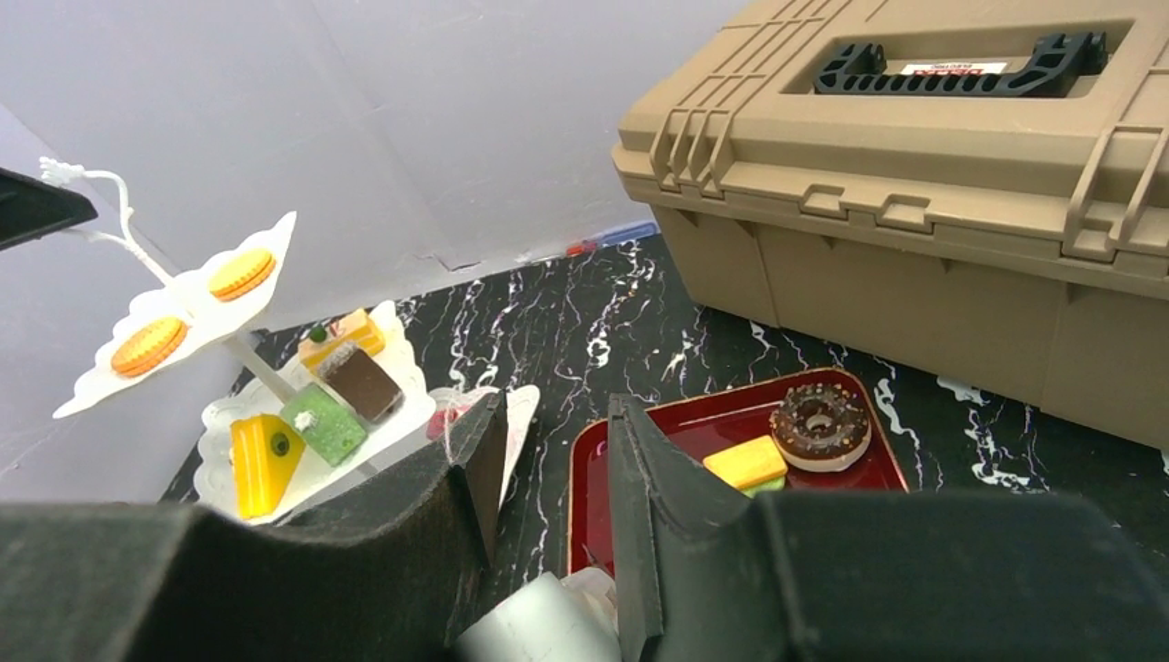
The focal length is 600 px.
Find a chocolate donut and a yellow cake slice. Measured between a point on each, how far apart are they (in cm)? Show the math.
Chocolate donut: pixel (822, 430), depth ≈ 42.8 cm
Yellow cake slice: pixel (265, 440), depth ≈ 43.3 cm
Gap in the image plane ≈ 40.3 cm
Depth gap = 43.3 - 42.8 = 0.5 cm
Total distance = sqrt(gap in the image plane^2 + depth gap^2) = sqrt(40.3^2 + 0.5^2) = 40.3 cm
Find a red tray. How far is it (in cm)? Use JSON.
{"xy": [716, 421], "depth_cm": 50.1}
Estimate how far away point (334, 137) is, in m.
0.717
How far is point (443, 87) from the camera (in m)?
0.664
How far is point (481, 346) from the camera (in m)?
0.697
